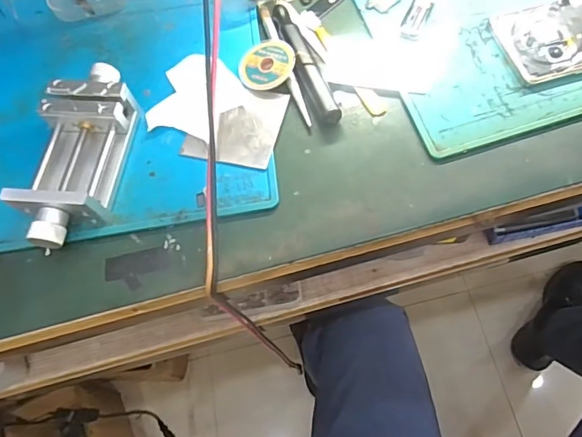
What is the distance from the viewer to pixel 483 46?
1.173 feet

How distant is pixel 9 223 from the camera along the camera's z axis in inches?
13.43

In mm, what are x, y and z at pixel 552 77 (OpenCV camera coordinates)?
(201, -108, 332)

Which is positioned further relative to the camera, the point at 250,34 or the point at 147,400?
the point at 147,400

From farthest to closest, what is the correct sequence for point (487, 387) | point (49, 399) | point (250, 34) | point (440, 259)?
point (487, 387) → point (49, 399) → point (440, 259) → point (250, 34)

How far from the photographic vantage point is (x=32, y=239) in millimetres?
312

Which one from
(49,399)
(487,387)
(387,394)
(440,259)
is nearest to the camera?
(440,259)

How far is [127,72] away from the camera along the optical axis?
38.9 cm

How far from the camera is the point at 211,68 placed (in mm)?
313

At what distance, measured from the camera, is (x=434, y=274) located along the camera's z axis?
44.5 centimetres

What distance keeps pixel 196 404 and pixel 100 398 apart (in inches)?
7.28

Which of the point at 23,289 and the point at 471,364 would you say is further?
the point at 471,364

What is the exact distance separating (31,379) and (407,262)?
36.5cm

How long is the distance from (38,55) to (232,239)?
9.52 inches

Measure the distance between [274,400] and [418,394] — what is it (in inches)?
22.58

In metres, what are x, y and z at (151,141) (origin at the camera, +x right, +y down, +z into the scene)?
(-0.102, -0.059, 0.359)

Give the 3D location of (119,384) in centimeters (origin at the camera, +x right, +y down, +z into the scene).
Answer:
(-36.8, 36.1, 107.6)

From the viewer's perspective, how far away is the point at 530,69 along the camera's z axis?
334mm

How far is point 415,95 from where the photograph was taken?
34.8 cm

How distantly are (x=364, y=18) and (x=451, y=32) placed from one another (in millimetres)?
74

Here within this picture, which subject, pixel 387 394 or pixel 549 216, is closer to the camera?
pixel 549 216

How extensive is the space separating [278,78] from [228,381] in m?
0.824

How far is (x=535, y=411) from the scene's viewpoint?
0.912 m
